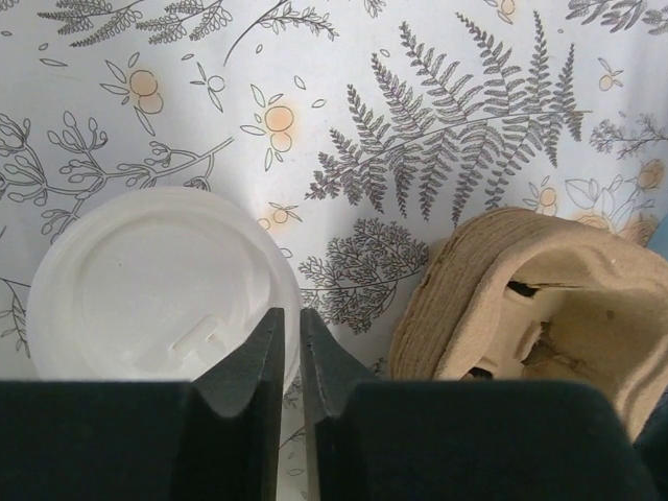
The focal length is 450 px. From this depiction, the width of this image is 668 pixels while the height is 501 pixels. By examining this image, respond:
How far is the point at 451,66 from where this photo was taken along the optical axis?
0.219 metres

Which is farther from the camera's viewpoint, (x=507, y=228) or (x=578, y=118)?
(x=578, y=118)

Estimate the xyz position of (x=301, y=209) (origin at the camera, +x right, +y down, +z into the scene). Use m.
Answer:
(-0.016, -0.019, 0.210)

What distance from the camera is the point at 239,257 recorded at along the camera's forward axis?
0.186 meters

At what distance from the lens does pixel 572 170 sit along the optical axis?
256mm

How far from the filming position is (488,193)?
0.795ft

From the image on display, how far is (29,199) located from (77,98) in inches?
1.78

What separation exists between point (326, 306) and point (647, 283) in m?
0.134

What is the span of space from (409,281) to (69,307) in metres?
0.160

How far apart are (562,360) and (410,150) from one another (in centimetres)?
12.1

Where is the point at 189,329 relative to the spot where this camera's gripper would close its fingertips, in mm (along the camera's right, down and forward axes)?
(-47, 13, 36)

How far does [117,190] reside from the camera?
7.16 inches

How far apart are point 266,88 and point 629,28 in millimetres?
199

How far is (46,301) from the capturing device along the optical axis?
17.0 centimetres

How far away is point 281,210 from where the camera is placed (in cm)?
20.7

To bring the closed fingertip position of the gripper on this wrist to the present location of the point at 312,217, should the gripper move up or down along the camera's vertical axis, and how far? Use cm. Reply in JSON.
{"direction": "up", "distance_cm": 3.6}

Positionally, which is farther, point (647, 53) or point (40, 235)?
point (647, 53)

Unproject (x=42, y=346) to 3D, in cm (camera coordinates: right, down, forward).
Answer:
(-11.8, 3.8, 17.1)

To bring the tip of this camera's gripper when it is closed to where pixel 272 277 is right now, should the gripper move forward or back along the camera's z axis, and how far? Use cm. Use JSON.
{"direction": "forward", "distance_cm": 4.3}

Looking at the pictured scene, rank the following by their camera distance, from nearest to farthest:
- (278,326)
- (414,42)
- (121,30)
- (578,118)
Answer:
1. (278,326)
2. (121,30)
3. (414,42)
4. (578,118)

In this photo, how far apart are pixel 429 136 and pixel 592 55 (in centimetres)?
10.2

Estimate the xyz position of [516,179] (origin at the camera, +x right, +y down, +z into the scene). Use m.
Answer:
(0.096, -0.038, 0.246)

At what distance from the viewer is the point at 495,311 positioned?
0.537 feet

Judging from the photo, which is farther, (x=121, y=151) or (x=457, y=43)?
(x=457, y=43)

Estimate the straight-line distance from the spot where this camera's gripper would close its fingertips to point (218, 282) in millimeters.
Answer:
51

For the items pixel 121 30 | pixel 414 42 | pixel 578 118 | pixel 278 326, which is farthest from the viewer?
pixel 578 118

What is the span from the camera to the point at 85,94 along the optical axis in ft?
0.559
